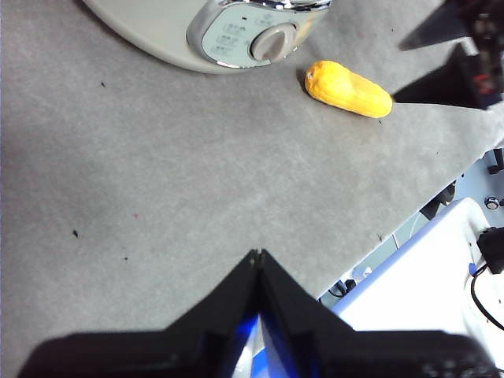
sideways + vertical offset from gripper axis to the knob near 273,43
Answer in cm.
right 1.2; up 8.0

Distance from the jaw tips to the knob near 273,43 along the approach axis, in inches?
7.3

